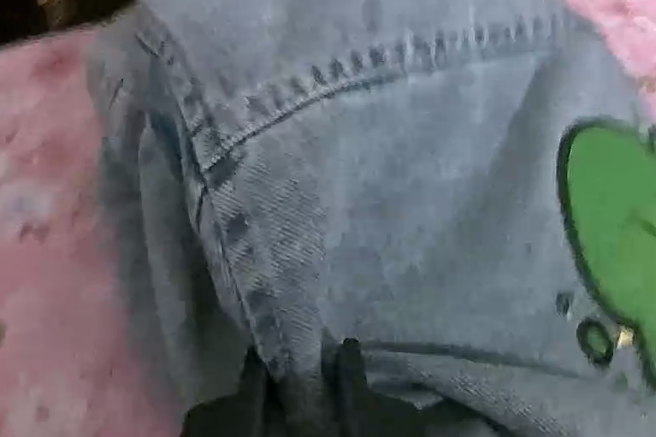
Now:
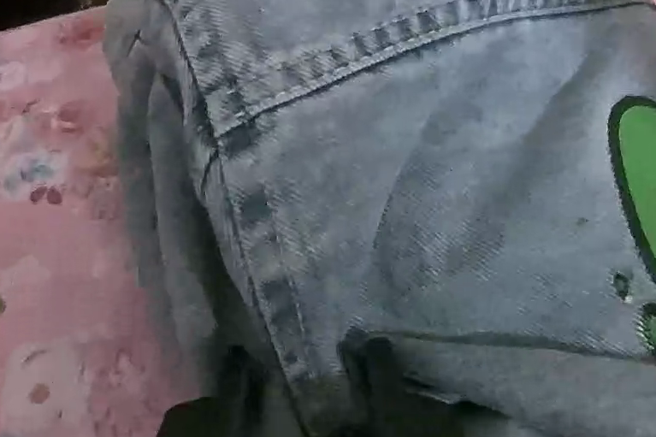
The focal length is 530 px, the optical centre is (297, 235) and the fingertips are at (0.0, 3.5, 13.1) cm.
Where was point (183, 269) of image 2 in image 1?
[172, 293]
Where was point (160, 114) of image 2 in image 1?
[149, 156]
